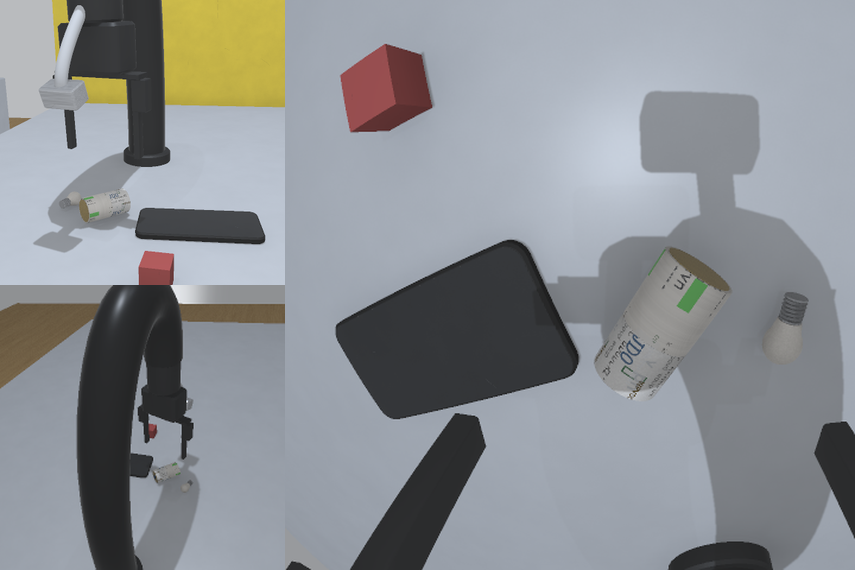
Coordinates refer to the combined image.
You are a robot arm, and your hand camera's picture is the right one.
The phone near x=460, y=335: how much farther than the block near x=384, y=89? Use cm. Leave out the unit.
5.8

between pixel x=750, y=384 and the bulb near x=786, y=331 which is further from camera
pixel x=750, y=384

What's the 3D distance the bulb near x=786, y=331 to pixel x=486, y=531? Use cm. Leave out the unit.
29.1

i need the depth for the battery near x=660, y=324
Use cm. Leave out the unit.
14.1

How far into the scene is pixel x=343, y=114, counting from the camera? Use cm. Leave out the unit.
17.4

